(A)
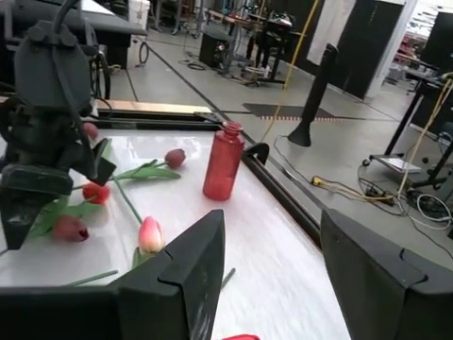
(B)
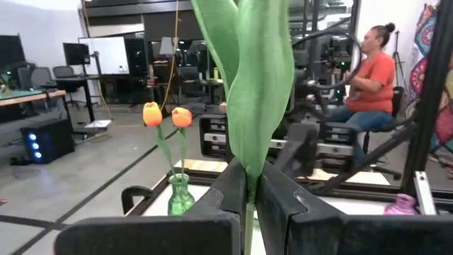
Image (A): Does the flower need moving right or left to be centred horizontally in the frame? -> right
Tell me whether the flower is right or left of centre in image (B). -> left
